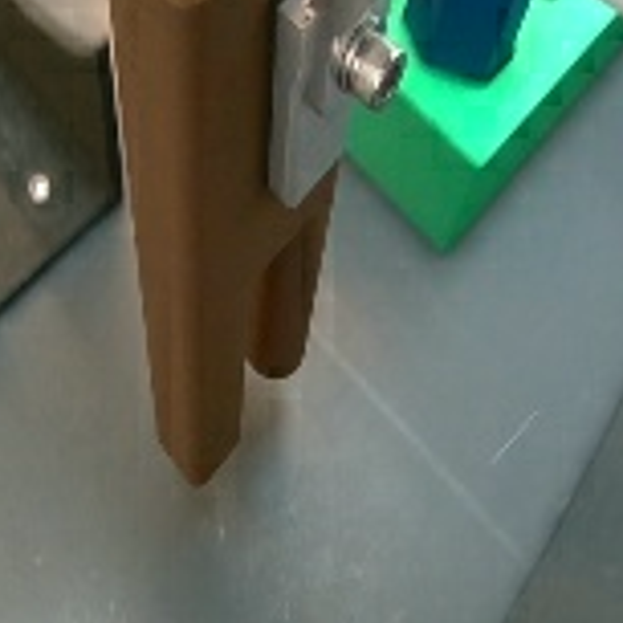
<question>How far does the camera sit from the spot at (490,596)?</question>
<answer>10.0 inches</answer>
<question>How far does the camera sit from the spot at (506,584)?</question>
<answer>10.1 inches</answer>
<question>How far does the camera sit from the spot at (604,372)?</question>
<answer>11.9 inches</answer>
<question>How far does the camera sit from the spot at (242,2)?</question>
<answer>4.3 inches</answer>
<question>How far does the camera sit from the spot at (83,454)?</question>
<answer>9.7 inches</answer>
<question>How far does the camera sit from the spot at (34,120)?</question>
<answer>11.7 inches</answer>
